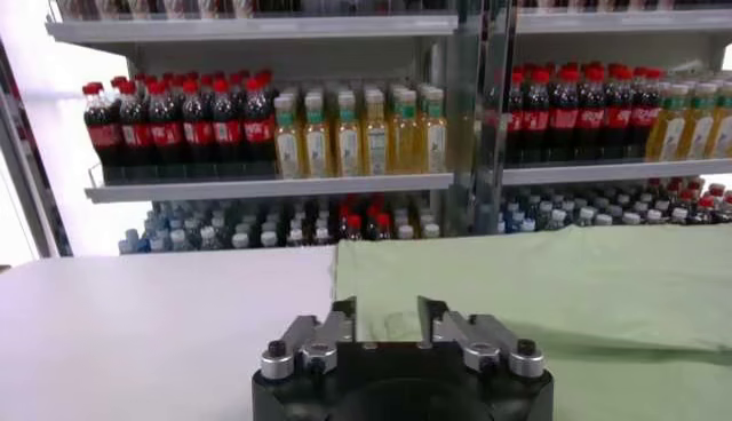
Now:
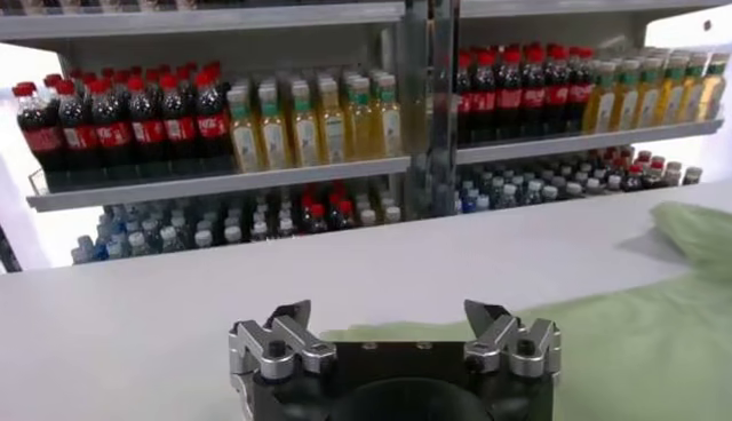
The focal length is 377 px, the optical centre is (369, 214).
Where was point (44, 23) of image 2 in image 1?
[116, 28]
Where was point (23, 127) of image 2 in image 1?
[88, 123]
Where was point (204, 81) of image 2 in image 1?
[254, 87]
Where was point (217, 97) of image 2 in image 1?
[265, 103]
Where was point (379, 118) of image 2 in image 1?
[423, 132]
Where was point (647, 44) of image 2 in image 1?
[725, 67]
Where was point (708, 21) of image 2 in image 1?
out of view
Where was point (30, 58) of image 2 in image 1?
[101, 61]
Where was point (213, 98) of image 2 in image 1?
[261, 104]
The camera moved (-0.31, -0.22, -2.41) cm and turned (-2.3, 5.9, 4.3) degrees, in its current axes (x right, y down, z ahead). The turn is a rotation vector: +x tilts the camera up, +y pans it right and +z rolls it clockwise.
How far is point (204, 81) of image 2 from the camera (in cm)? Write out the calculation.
Same point in image 1: (254, 87)
Lens distortion: small
With the camera's turn undone = (254, 87) rotated by (2.3, -5.9, -4.3) degrees = (198, 76)
Parallax in x = 198 − 204 = -6 px, too small to triangulate
Depth by eye ≈ 84.4 cm
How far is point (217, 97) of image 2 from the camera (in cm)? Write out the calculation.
Same point in image 1: (265, 103)
Lens distortion: small
With the camera's turn undone = (265, 103) rotated by (2.3, -5.9, -4.3) degrees = (211, 92)
Parallax in x = 211 − 217 = -6 px, too small to triangulate
Depth by eye ≈ 85.7 cm
